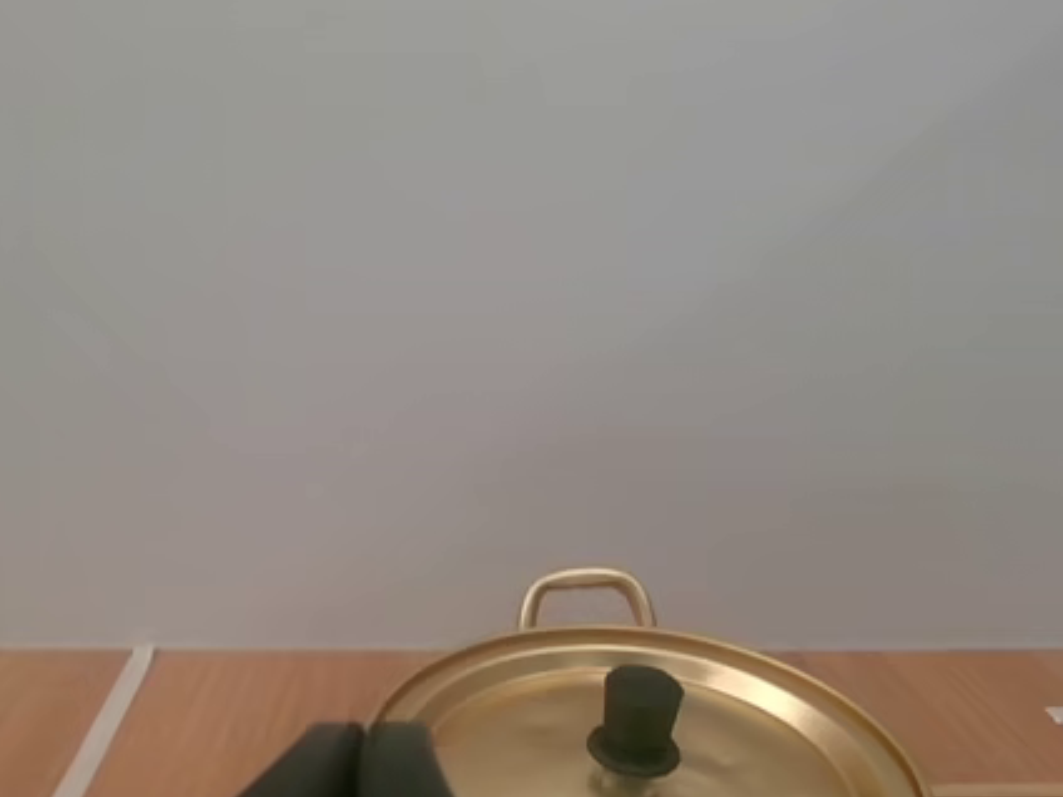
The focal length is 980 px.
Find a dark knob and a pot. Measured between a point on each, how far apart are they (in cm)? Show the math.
Dark knob: at (630, 745), depth ≈ 28.8 cm
Pot: at (680, 795), depth ≈ 28.0 cm
Gap across the image ≈ 1.8 cm
Depth gap = 28.8 − 28.0 = 0.8 cm
Straight-line distance = √(gap across the image² + depth gap²) = √(1.8² + 0.8²) = 2.0 cm
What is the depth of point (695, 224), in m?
0.43
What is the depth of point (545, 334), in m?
0.45
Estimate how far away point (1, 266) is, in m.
0.43
